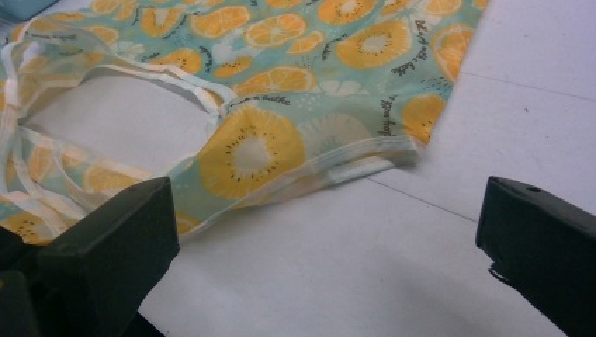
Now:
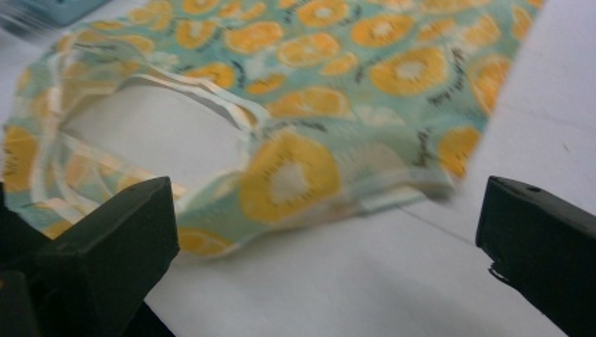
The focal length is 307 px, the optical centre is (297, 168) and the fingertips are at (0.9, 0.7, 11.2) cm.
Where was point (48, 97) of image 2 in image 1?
[4, 89]
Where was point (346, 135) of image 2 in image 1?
[309, 106]
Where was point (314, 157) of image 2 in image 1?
[277, 130]
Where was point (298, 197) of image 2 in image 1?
[262, 170]
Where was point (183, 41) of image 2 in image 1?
[148, 29]
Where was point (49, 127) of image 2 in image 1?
[7, 120]
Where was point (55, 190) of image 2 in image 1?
[17, 184]
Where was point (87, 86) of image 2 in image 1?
[49, 79]
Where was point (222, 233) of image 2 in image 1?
[188, 212]
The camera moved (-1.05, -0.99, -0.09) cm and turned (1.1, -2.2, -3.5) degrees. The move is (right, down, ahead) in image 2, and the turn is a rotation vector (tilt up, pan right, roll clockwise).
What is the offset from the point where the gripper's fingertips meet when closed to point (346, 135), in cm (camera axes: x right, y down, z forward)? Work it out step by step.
Match in image 1: (309, 106)
Lens distortion: small
Without the rotation = (309, 106) rotated by (-1.1, 2.2, 3.5) degrees = (324, 113)
Shift in x = 324 - 346 = -22 px
Pixels from centre = 324 - 297 = 27 px
Depth = (focal length * move right - pixels from centre * move ahead) / shift = (307 * (-1.05) - 27 * (-0.09)) / (-22) = (-322.35 - (-2.43)) / (-22) = -319.92 / (-22) = 14.5 cm
Right of the camera = (x - centre x) * depth / focal length = (346 - 297) * 14.5 / 307 = 2.3 cm
Down from the camera = (y - centre y) * depth / focal length = (135 - 168) * 14.5 / 307 = -1.6 cm
Offset = (right, down, depth) - fingertips = (2.3, -1.6, 14.5) - (0.9, 0.7, 11.2) = (1.4, -2.3, 3.3) cm
Is that point where the fingertips would close? no
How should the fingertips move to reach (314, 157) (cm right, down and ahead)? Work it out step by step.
Match in image 1: (277, 130)
Lens distortion: small
Without the rotation = (277, 130) rotated by (-1.1, 2.2, 3.5) degrees = (291, 135)
Shift in x = 291 - 314 = -23 px
Pixels from centre = 291 - 297 = -6 px
Depth = (focal length * move right - pixels from centre * move ahead) / shift = (307 * (-1.05) - (-6) * (-0.09)) / (-23) = (-322.35 - 0.54) / (-23) = -322.89 / (-23) = 14.0 cm
Right of the camera = (x - centre x) * depth / focal length = (314 - 297) * 14.0 / 307 = 0.8 cm
Down from the camera = (y - centre y) * depth / focal length = (157 - 168) * 14.0 / 307 = -0.5 cm
Offset = (right, down, depth) - fingertips = (0.8, -0.5, 14.0) - (0.9, 0.7, 11.2) = (-0.1, -1.2, 2.8) cm
Is that point where the fingertips would close? no
